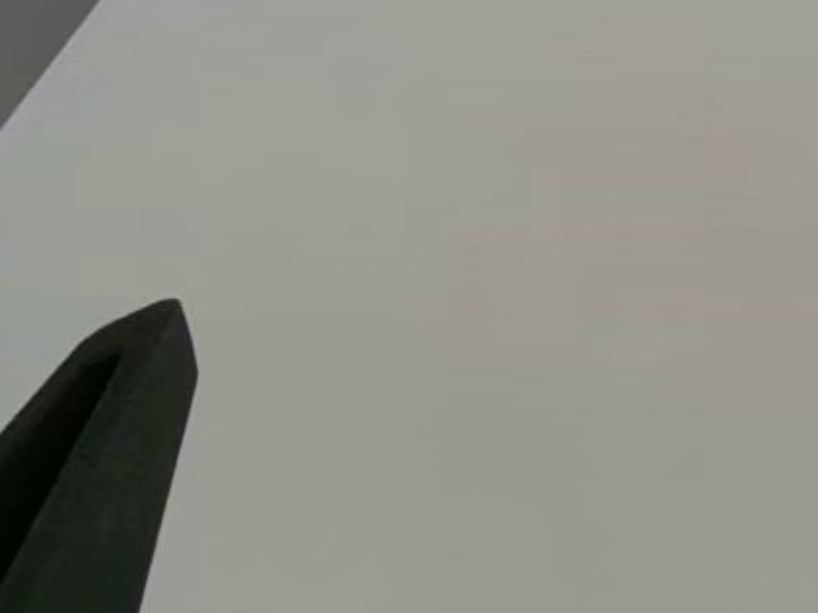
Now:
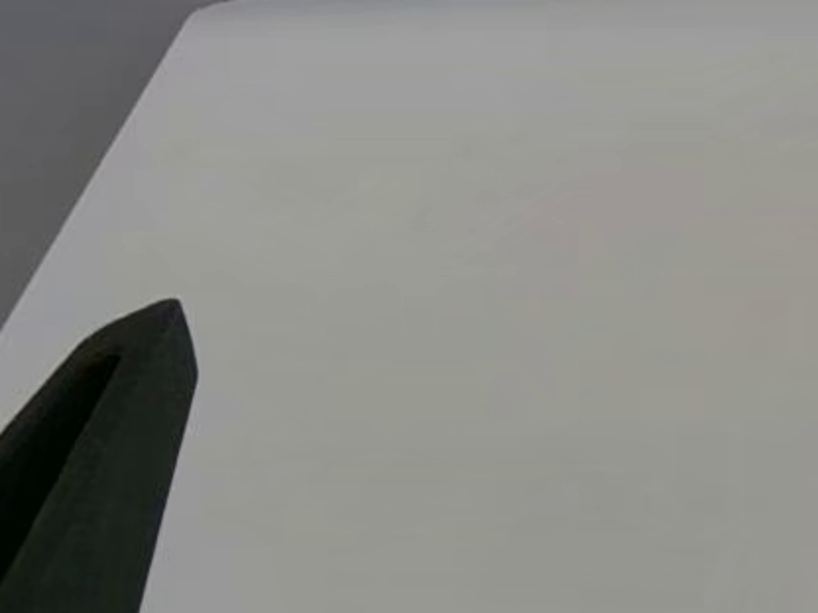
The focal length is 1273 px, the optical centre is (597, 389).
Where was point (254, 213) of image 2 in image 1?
[253, 77]
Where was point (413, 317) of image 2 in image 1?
[403, 208]
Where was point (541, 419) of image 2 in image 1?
[518, 329]
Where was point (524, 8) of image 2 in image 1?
out of view
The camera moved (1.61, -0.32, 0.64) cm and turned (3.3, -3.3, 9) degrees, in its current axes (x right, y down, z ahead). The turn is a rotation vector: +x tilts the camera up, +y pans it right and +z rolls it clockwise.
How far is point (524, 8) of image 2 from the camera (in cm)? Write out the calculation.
Match in image 1: out of view, so can't triangulate
Estimated depth ≈ 70.0 cm
